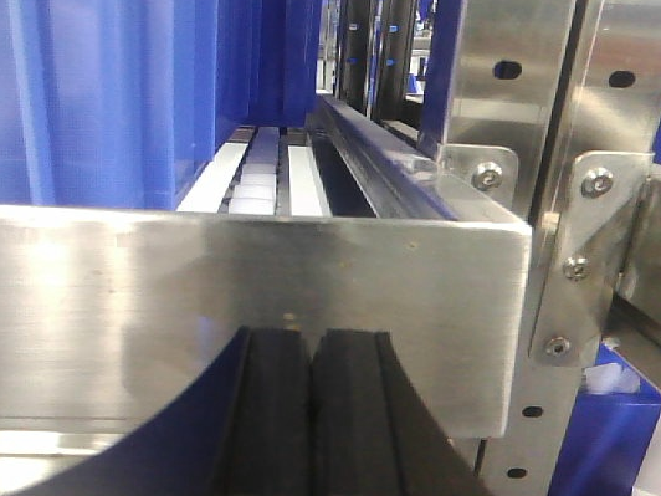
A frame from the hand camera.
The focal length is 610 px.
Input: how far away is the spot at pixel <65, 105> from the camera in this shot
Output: 18.1 centimetres
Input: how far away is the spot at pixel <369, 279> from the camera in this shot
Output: 17.5 centimetres
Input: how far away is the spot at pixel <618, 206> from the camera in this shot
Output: 29.8 centimetres
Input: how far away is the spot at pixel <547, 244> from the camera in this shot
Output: 30.8 centimetres
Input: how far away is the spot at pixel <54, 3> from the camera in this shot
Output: 17.0 centimetres
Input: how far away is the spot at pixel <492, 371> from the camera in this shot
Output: 19.6 centimetres
